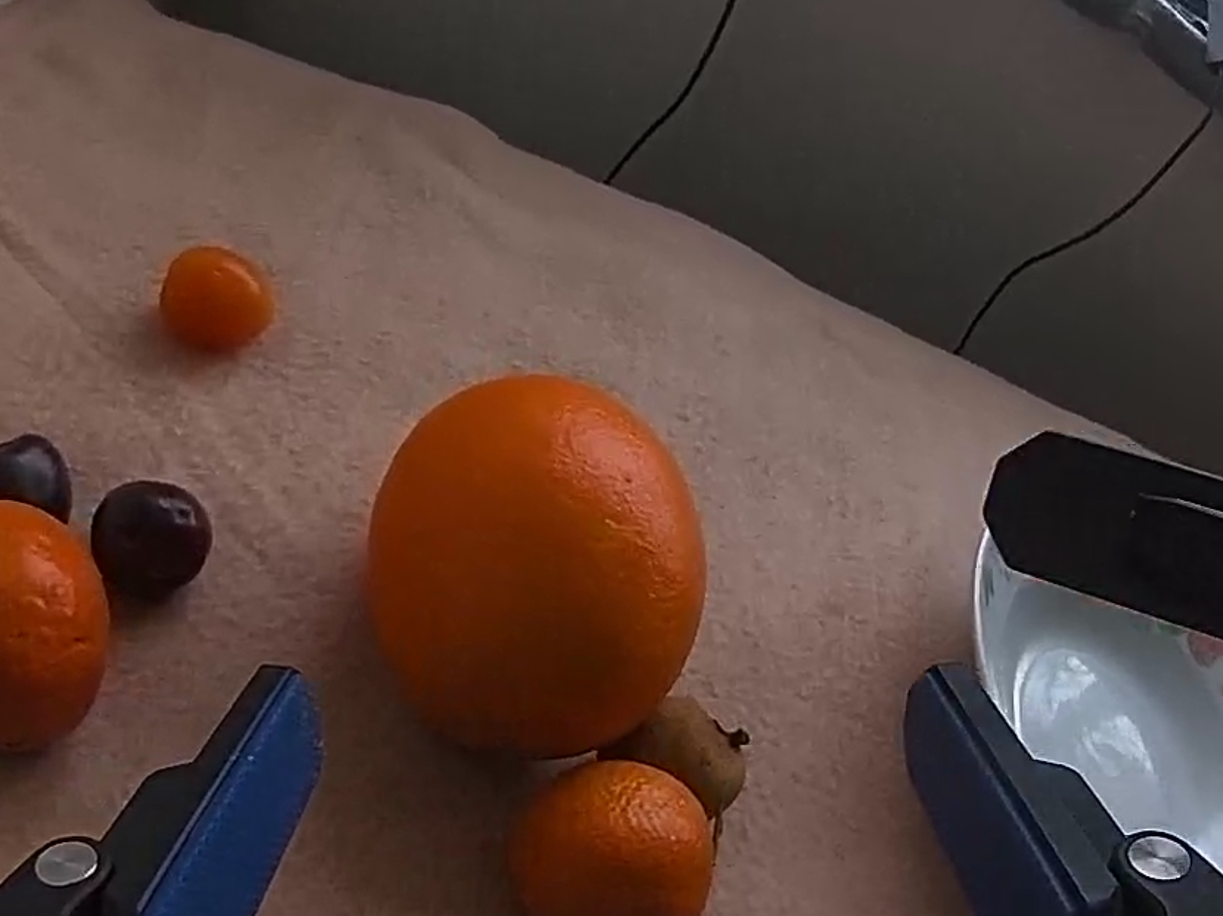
### If I'm looking through this camera, how far away is the big orange at [531, 568]?
0.147 m.

### What depth would a depth sensor at the camera report for the brown fruit at [679, 741]?
0.170 m.

### Judging by the image, how wide do you think the big orange at [531, 568] is?
0.061 m.

